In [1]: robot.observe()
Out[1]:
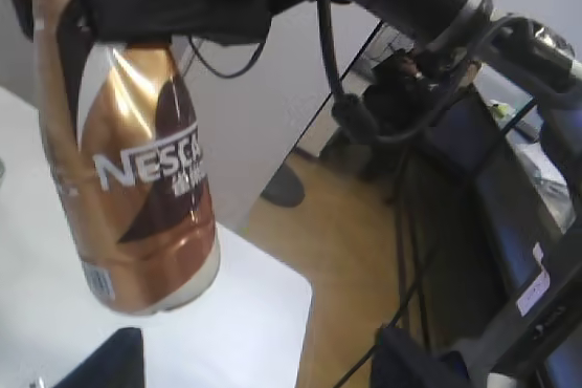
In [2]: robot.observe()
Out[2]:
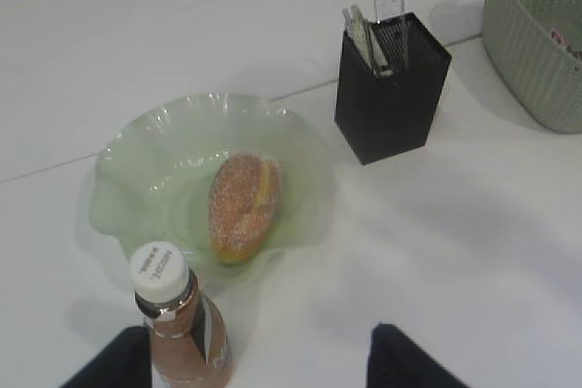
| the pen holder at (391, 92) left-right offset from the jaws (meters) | right 0.12 |
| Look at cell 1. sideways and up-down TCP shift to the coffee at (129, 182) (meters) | left 0.05 / up 0.02 |
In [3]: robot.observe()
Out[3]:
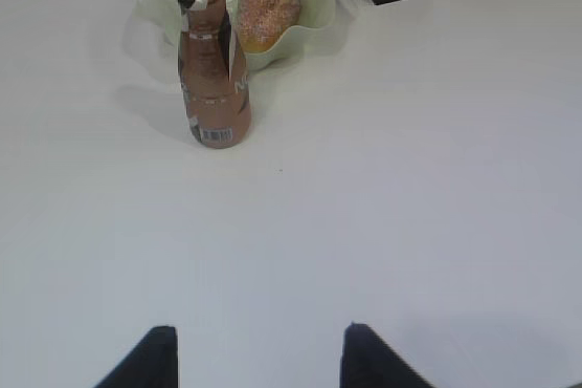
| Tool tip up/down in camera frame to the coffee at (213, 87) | up |
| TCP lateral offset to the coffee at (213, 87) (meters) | left 0.03 |
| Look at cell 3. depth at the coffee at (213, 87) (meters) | 0.41 |
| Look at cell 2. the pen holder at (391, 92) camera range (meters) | 0.45 |
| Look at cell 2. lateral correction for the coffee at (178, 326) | left |
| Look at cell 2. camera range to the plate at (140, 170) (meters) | 0.50 |
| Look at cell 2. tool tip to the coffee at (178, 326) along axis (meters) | 0.16 |
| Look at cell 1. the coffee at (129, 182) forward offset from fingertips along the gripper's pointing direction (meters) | 0.08 |
